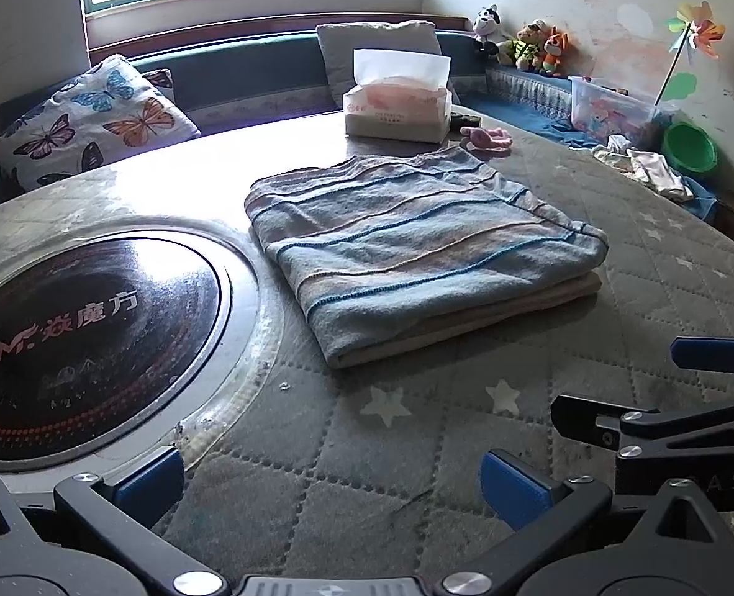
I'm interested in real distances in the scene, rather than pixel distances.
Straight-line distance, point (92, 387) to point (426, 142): 460 mm.
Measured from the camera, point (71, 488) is 77 mm away.
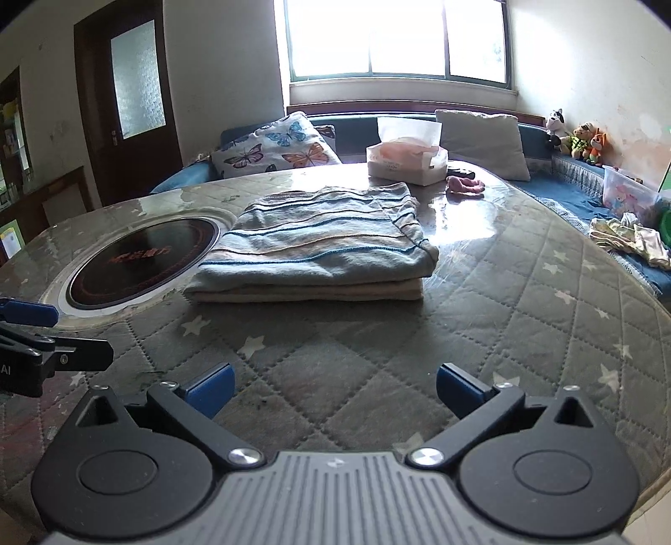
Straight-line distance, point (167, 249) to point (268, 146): 1374 mm.
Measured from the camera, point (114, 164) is 2026 mm away.
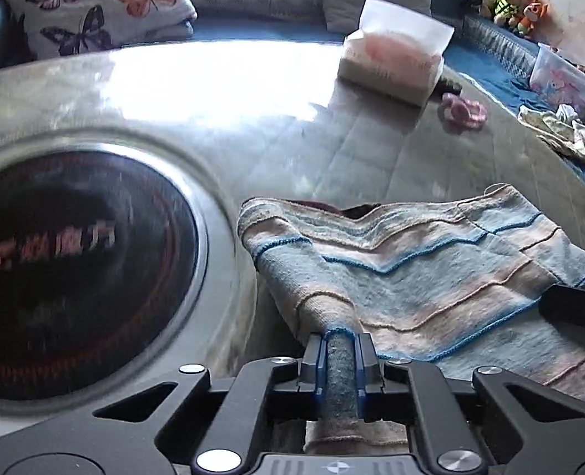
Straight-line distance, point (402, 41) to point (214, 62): 240 mm.
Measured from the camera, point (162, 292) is 247 mm away.
